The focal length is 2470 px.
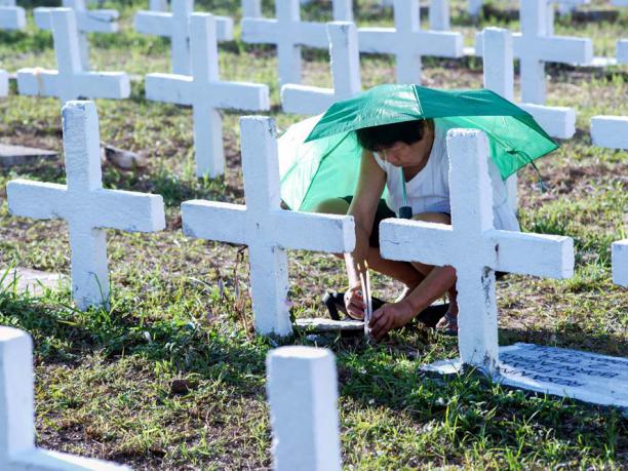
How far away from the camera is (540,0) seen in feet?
45.7

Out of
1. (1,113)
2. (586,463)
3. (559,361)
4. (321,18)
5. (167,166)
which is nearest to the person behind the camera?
(586,463)

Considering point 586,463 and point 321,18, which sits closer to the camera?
point 586,463

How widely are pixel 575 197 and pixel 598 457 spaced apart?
19.3 ft

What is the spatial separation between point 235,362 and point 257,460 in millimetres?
1300

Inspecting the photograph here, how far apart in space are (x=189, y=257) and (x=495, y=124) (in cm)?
235

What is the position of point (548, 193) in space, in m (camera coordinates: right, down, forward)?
(1.18, -0.21, 12.48)

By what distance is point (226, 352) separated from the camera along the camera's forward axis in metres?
8.15

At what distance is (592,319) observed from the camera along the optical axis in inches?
346

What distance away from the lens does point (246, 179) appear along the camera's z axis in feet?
26.9

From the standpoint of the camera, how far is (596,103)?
1604 cm

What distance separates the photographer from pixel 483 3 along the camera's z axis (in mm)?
24022

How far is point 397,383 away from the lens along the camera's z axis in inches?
292

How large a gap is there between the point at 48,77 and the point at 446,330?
6.27 meters

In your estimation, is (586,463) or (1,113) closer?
(586,463)

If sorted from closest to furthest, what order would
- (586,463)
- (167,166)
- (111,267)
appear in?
(586,463), (111,267), (167,166)

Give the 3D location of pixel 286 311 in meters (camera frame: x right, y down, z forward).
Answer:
(-0.09, 0.26, 8.35)

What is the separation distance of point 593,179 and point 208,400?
222 inches

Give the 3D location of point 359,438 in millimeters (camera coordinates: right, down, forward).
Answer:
(126, 560, 6821)

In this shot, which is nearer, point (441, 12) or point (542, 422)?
point (542, 422)

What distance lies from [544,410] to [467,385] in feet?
1.31

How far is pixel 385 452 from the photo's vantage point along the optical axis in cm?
666

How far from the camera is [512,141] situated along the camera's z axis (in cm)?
871
